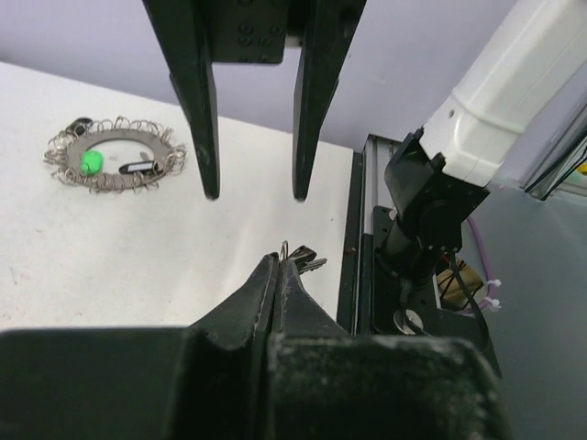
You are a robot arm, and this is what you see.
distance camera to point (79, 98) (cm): 56
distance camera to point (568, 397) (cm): 33
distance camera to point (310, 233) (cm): 43
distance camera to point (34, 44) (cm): 63
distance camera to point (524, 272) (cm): 45
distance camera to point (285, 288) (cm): 11
